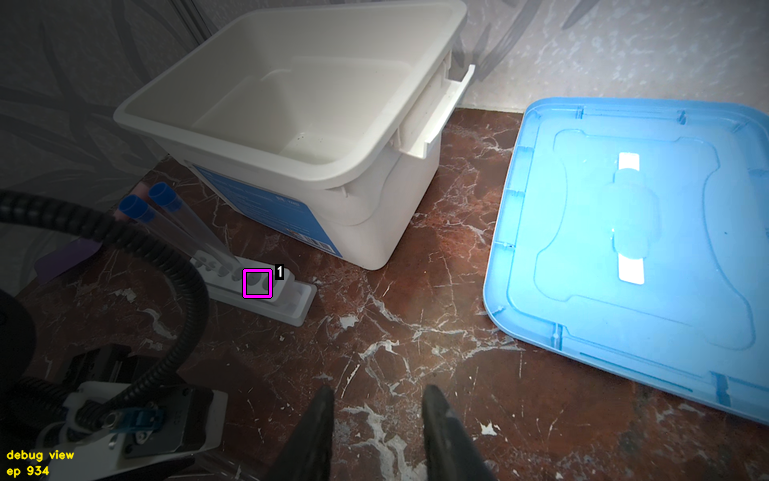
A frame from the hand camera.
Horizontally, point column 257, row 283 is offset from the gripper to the left.
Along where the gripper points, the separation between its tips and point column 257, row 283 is eighteen centimetres.
